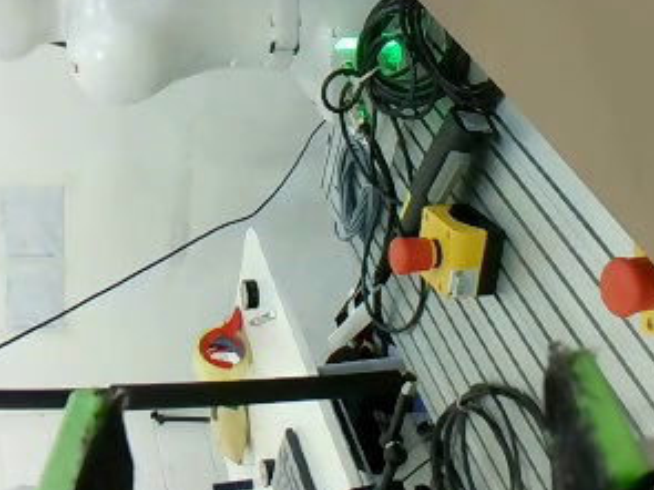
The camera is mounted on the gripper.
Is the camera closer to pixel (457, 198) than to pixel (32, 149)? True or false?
true
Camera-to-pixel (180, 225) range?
1.43 meters
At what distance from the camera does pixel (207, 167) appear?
1.37 meters
